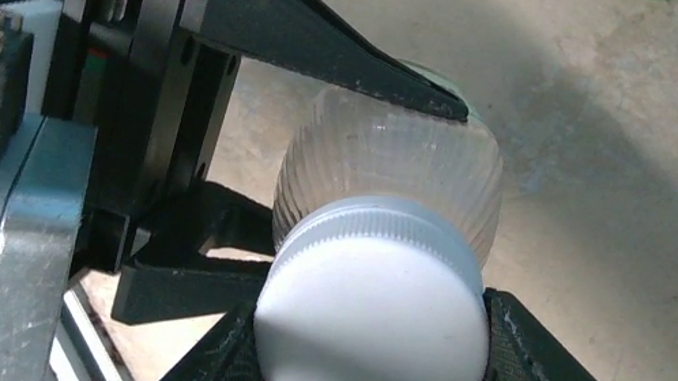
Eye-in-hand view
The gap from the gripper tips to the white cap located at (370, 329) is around 0.5 in.
